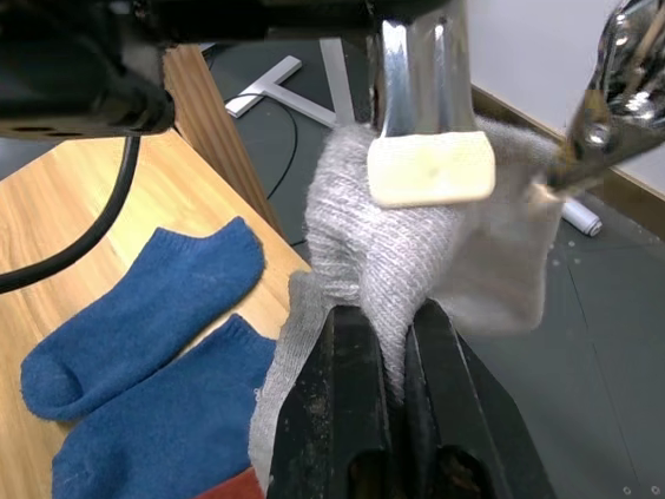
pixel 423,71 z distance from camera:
0.08 meters
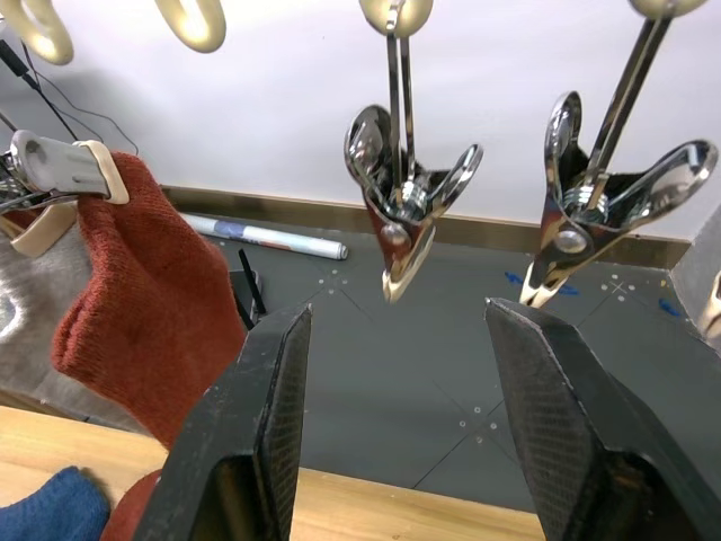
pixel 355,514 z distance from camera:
0.25 meters
